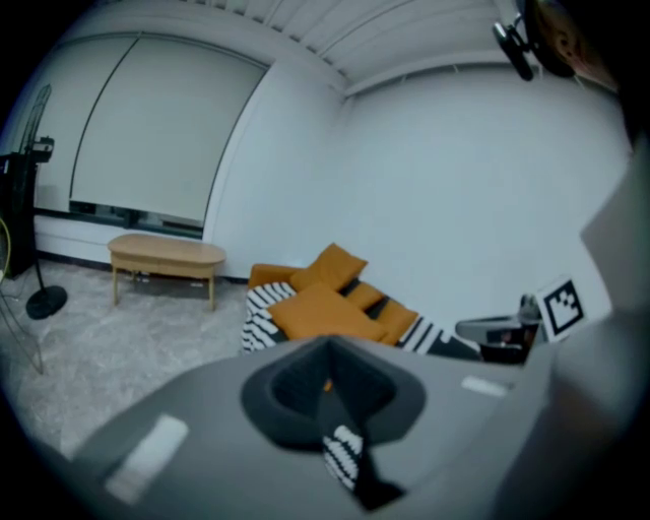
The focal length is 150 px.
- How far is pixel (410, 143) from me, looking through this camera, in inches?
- about 36.0 inches
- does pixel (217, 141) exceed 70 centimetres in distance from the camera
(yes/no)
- yes
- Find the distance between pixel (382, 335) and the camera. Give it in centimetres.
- about 66.5 centimetres
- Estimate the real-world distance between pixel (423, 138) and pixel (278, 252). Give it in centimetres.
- about 175.9 centimetres
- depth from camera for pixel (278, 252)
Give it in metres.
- about 1.747 metres
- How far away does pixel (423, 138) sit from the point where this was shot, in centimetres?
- about 84.3 centimetres
